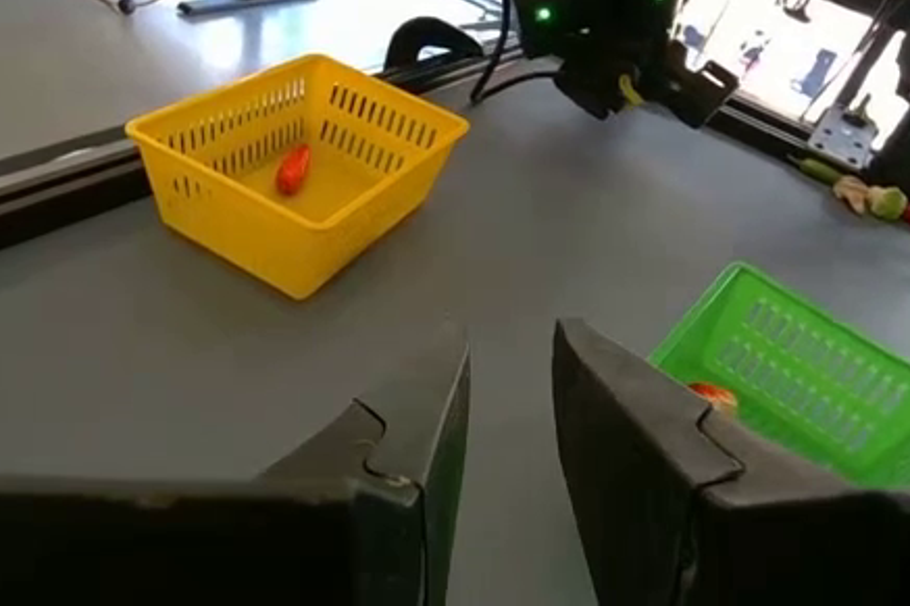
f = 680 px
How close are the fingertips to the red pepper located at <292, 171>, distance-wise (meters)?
Approx. 0.304 meters
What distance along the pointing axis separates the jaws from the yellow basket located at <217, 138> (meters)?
Approx. 0.266 meters
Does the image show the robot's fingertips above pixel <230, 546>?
Yes
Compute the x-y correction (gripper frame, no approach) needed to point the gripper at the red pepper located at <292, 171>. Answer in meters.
0.097 meters left, then 0.042 meters down
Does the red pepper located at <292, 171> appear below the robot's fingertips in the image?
No
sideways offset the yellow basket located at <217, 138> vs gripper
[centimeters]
13.2 centimeters left
